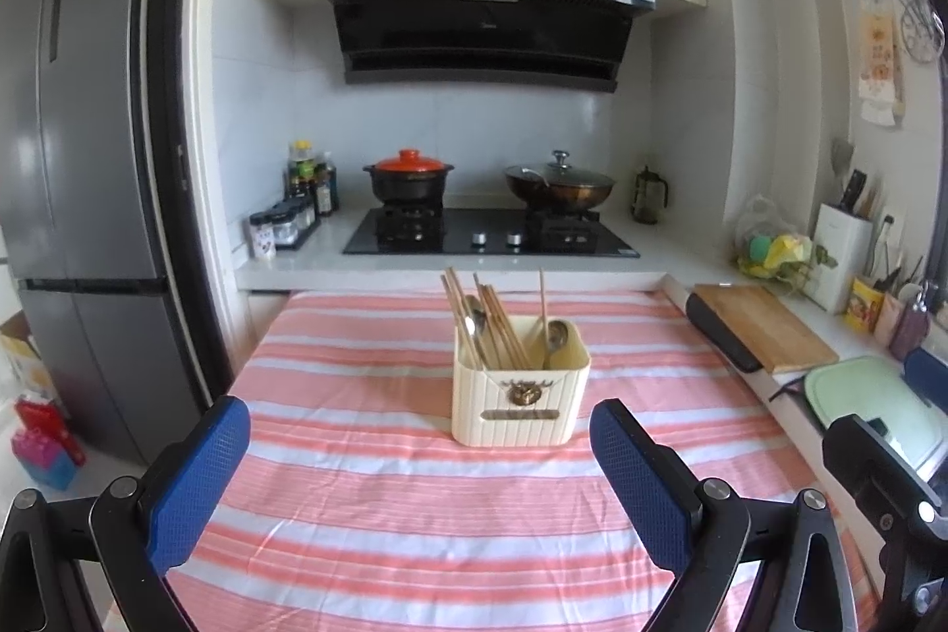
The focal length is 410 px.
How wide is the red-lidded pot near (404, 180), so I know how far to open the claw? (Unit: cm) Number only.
19.8
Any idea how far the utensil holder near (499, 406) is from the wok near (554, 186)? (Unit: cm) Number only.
67.1
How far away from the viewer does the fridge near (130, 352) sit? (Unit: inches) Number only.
37.4
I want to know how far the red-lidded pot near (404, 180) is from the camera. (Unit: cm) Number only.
102.4
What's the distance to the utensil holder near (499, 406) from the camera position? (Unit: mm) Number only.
452
